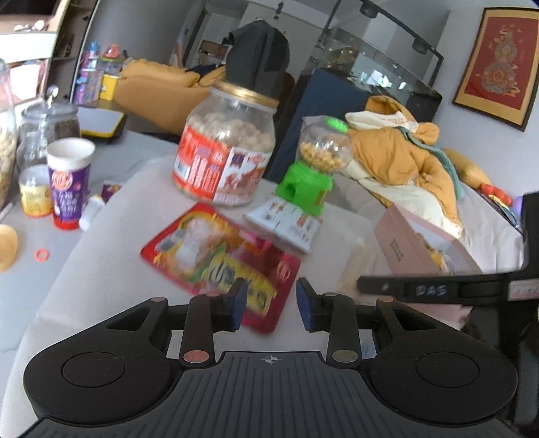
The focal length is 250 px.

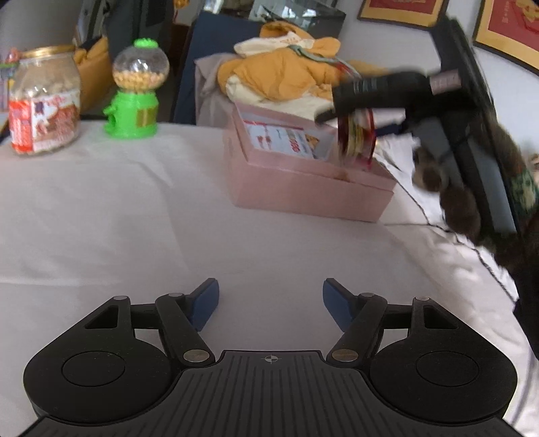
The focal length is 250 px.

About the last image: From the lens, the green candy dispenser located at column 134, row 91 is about 28.5 cm away.
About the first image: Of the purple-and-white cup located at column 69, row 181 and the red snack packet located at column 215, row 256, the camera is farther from the purple-and-white cup.
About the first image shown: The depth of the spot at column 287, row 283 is 22.6 cm.
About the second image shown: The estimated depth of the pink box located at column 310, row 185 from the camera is 26.2 cm.
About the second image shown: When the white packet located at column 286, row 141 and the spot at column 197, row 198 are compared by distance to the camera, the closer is the spot at column 197, row 198.
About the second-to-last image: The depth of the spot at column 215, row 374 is 5.3 cm.
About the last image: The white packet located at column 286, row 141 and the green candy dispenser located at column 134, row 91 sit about 22.8 cm from each other.
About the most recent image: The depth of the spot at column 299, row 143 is 29.2 cm.
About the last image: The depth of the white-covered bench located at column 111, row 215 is 19.0 cm.
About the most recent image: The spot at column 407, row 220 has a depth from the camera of 61.9 cm.
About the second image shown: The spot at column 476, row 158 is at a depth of 14.1 cm.
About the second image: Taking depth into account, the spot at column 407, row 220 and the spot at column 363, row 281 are 49.1 cm apart.
